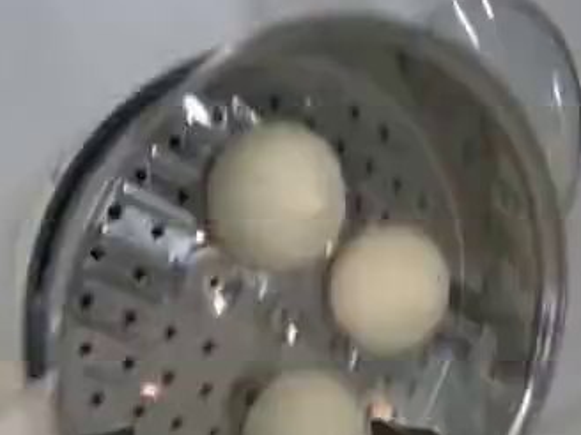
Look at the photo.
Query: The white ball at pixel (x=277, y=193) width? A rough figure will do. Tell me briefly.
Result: About 0.07 meters, judging by the image.
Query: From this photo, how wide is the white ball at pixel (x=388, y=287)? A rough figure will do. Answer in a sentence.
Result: That'd be about 0.07 meters.
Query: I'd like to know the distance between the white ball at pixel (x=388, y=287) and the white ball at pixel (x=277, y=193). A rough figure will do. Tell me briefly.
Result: Approximately 0.09 meters.
